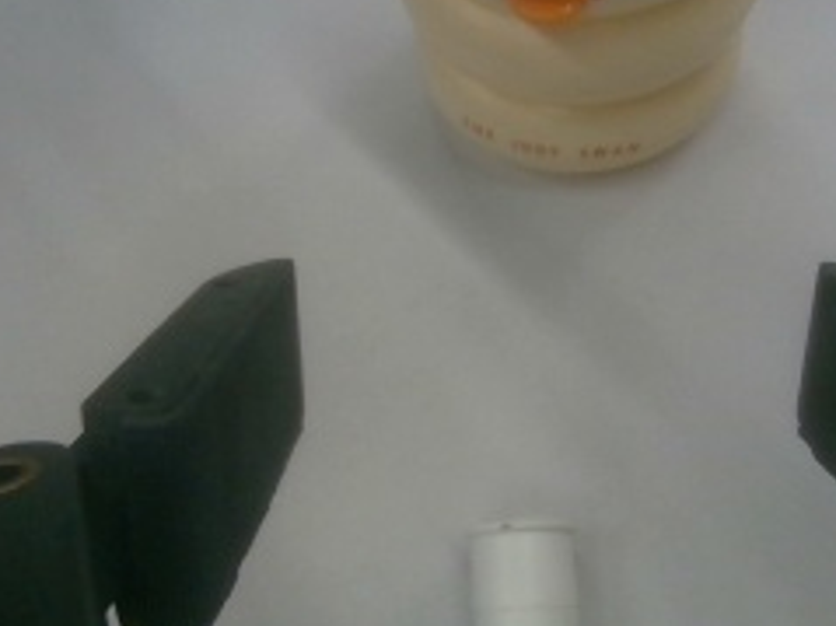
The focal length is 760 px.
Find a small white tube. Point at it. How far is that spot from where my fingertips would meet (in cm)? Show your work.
Where the fingertips would meet: pixel (541, 299), depth ≈ 11.2 cm
Small white tube: pixel (526, 613), depth ≈ 16.4 cm
Forward = object depth - fingertip depth = 16.4 - 11.2 = 5.2 cm
Right of the fingertips ≈ 0.1 cm
Down from the fingertips ≈ 7.1 cm
Distance = √(forward² + right² + down²) = √(5.2² + 0.1² + 7.1²) = 8.8 cm
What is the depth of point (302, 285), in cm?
23.4
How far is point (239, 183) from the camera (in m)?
0.25
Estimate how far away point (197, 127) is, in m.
0.27
